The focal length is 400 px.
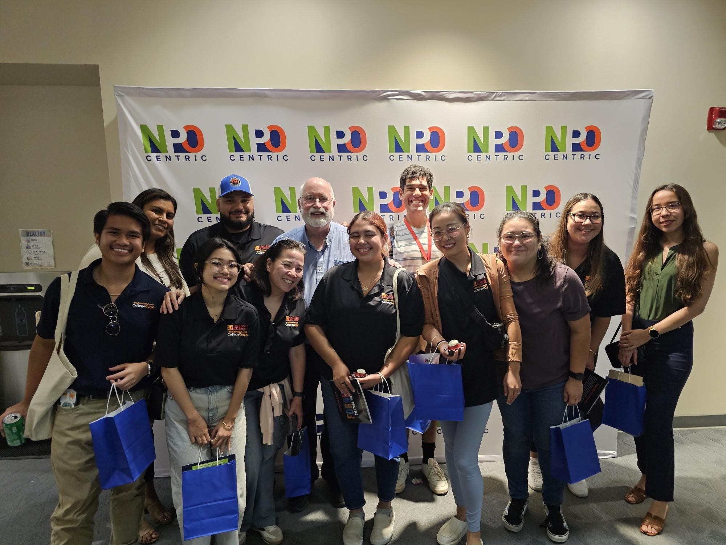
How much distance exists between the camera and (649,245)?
244 centimetres

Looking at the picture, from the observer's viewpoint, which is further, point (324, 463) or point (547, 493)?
point (324, 463)

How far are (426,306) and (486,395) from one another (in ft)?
1.77

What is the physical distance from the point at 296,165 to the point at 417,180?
945 millimetres

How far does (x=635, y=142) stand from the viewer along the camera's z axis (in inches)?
124

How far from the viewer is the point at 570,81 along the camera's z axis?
3.21 m

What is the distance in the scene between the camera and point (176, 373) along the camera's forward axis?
1863 millimetres

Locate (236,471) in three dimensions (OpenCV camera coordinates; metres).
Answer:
(-0.60, 0.94, 1.89)

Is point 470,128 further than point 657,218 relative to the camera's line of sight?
Yes

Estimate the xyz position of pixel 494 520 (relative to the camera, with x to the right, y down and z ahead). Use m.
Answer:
(0.81, 1.53, 2.45)

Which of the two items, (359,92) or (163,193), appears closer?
(163,193)

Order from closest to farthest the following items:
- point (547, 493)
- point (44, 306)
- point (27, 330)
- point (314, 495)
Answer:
1. point (44, 306)
2. point (547, 493)
3. point (314, 495)
4. point (27, 330)

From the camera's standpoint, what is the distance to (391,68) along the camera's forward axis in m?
3.10

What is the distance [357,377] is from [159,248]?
1388 mm

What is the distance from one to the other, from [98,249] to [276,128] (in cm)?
148

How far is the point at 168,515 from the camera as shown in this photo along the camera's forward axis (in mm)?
2482

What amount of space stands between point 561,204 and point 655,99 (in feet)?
3.98

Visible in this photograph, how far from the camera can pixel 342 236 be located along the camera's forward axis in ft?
8.72

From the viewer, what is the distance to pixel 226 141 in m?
2.90

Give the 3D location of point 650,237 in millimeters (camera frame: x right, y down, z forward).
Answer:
(1750, -213, 2424)

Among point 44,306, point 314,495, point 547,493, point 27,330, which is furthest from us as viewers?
point 27,330

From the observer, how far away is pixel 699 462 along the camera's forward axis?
3.04 metres

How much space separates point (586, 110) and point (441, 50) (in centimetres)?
121
